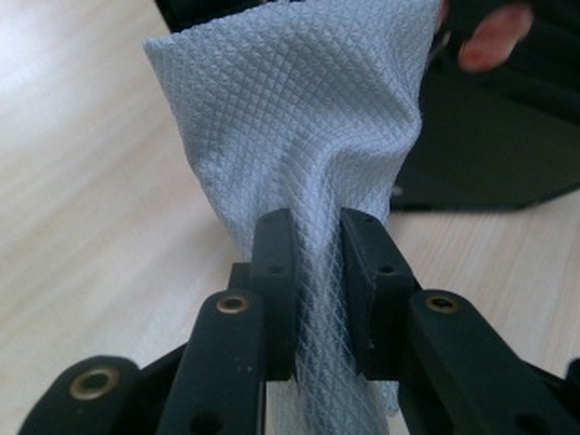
camera range to pixel [274, 209] (m):
0.10
camera range to the quilted diamond weave located at [301, 118] (m):
0.10
camera range to pixel [562, 182] (m):
0.17
camera range to pixel [140, 118] (m):
0.18
camera range to pixel [463, 309] (m):
0.07
camera range to pixel [252, 276] (m):
0.08
